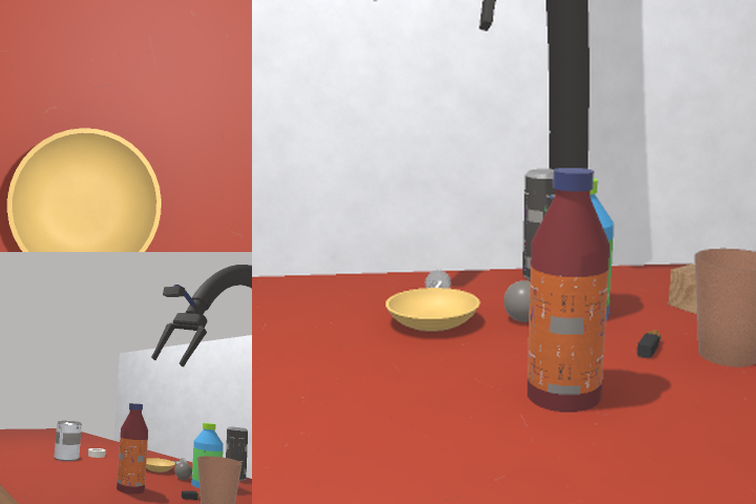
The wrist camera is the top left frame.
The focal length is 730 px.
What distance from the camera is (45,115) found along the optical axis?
1.556 ft

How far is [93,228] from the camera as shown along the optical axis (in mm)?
471

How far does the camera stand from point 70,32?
0.479 meters

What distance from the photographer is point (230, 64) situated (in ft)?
1.620
